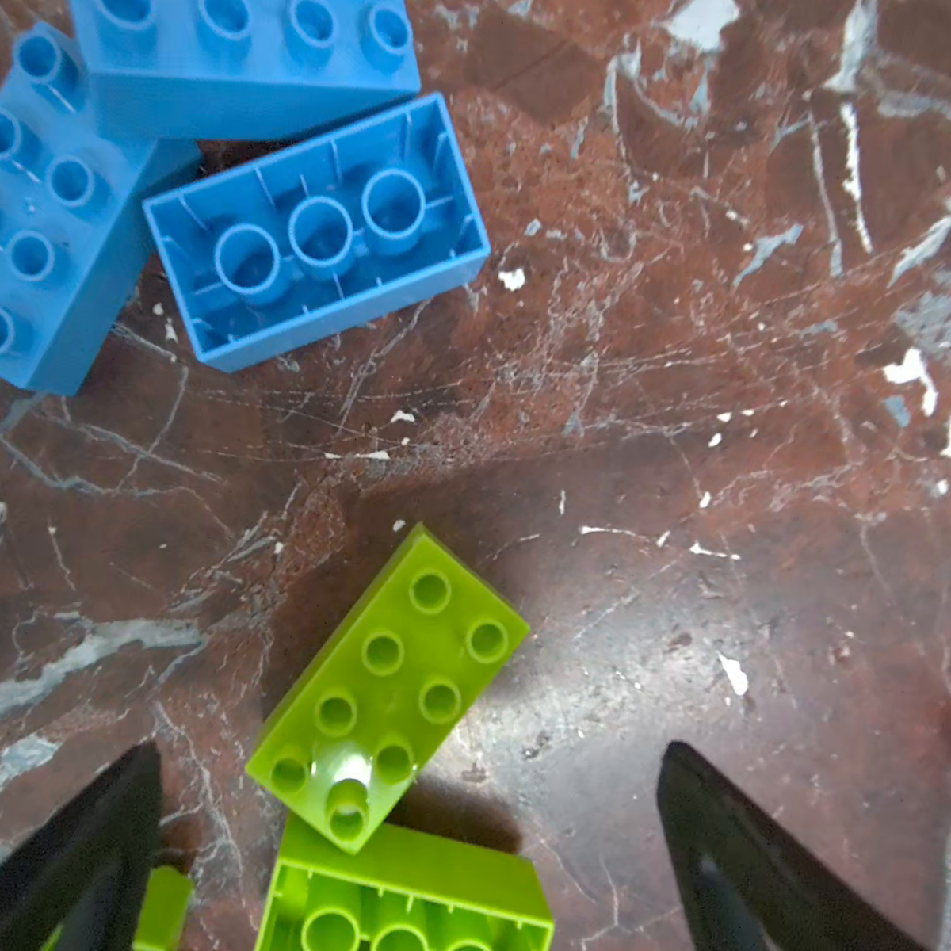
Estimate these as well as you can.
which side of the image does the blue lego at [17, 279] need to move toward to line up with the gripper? Right.
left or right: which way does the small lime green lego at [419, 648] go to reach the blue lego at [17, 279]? Left.
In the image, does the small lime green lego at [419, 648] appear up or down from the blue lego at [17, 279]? Down.
